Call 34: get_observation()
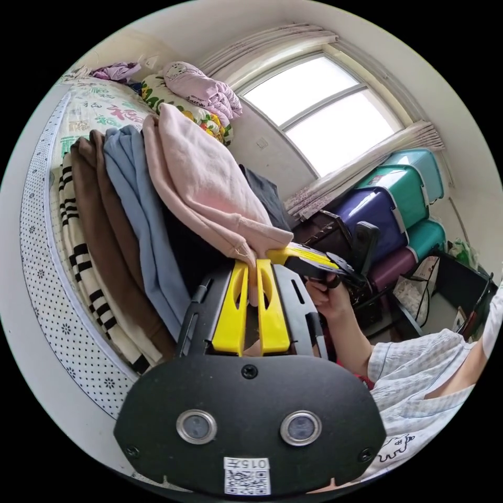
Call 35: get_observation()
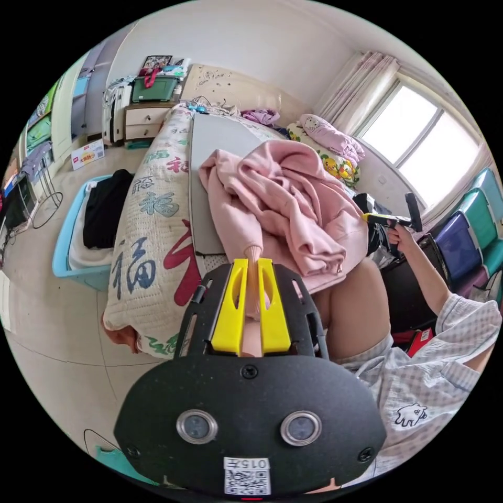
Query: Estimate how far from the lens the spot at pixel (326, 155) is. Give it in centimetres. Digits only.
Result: 107.8
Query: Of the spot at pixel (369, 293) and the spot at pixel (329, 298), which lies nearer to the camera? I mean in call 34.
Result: spot at pixel (329, 298)
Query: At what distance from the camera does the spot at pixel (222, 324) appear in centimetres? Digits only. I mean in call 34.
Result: 6.9
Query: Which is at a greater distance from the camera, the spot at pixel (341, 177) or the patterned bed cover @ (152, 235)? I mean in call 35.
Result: spot at pixel (341, 177)
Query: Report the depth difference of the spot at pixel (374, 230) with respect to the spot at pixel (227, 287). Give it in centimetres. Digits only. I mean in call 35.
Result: 34.8
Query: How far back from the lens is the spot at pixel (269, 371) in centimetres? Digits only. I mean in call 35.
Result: 4.4
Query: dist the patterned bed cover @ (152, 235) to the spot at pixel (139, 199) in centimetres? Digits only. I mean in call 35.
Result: 11.6
